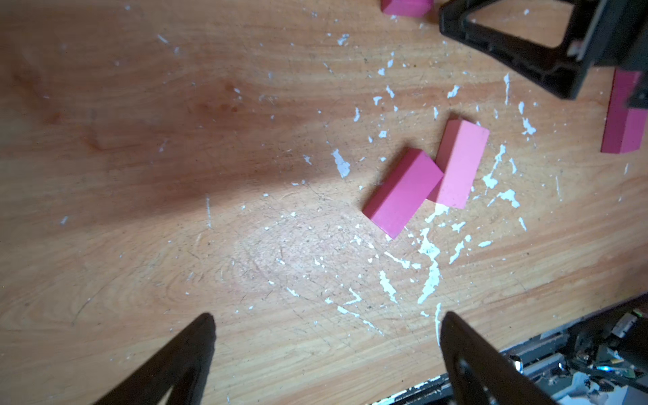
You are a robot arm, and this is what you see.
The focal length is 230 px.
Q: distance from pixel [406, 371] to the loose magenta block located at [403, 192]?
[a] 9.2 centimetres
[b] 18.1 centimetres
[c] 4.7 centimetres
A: b
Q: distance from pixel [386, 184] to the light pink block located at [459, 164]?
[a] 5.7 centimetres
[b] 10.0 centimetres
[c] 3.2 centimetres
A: a
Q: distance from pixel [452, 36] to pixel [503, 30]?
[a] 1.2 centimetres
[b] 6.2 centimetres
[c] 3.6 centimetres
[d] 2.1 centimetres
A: b
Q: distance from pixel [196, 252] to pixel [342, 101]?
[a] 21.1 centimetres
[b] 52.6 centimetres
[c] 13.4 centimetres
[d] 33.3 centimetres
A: c
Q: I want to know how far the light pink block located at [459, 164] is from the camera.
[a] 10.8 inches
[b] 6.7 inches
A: b
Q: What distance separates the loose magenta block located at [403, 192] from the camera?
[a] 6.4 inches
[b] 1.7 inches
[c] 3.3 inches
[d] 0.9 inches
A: a
